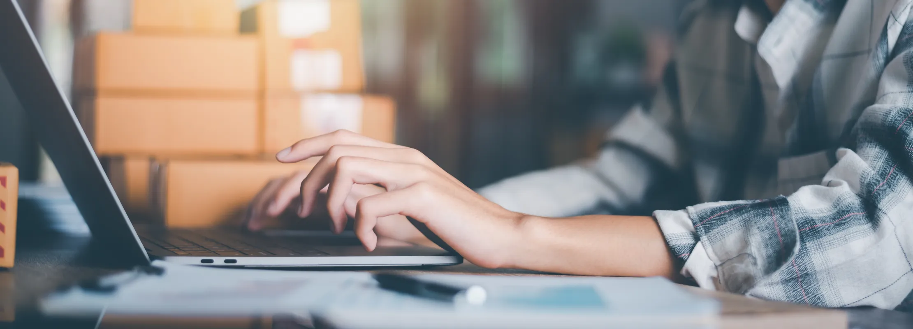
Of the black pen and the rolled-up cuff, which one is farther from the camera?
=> rolled-up cuff
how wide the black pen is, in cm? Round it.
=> 1
